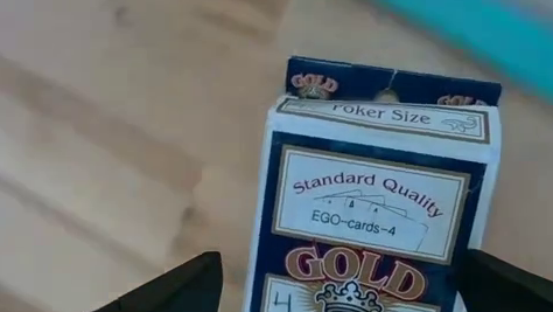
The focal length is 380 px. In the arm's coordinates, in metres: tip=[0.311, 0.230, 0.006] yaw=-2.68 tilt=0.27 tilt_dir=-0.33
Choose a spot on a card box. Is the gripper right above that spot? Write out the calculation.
Card box: at (366, 284)
Where the gripper would land: (349, 269)
Error right in the image ≈ 0.005 m
Error up in the image ≈ -0.001 m
Image right, in the arm's axes = (cos(yaw), sin(yaw)) = (cos(-2.68), sin(-2.68)) = (-0.895, -0.445)
Image up, in the arm's axes = (-sin(yaw), cos(yaw)) = (0.445, -0.895)
Move = error right × image right + error up × image up = 0.005 × (-0.895, -0.445) + (-0.001) × (0.445, -0.895) = (-0.005, -0.001) m
Target = tip + move = (0.311, 0.230) + (-0.005, -0.001) = (0.306, 0.229) m
Distance to move = √((-0.005)² + (-0.001)²) = 0.005 m
Lined up (within 0.02 m)? 0.005 < 0.02, so yes
